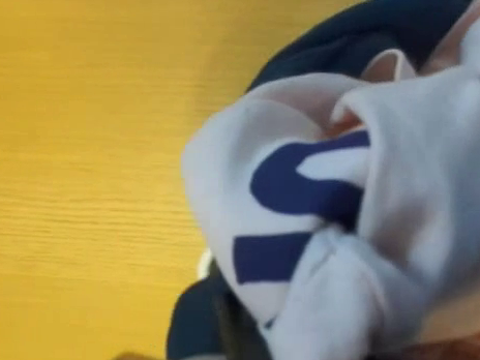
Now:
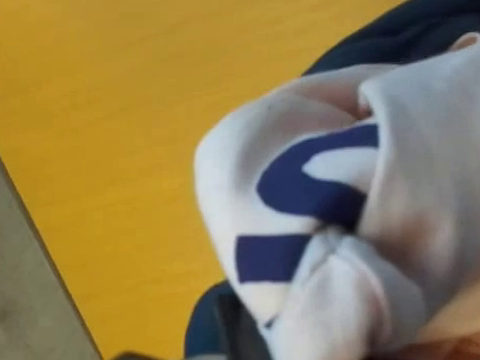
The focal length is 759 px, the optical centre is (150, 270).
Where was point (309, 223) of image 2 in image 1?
moved
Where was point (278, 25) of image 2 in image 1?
out of view
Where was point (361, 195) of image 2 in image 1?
moved
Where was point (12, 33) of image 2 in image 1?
out of view
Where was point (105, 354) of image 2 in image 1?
out of view
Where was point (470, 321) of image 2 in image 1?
moved
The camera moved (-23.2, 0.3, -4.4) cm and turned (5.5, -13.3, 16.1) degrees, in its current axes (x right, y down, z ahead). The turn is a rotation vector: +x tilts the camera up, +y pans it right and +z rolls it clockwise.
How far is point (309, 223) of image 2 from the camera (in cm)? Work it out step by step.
Match in image 1: it moved, so can't triangulate
Depth ≈ 14.6 cm
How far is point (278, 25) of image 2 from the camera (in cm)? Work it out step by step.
Match in image 1: out of view, so can't triangulate
Depth ≈ 60.1 cm
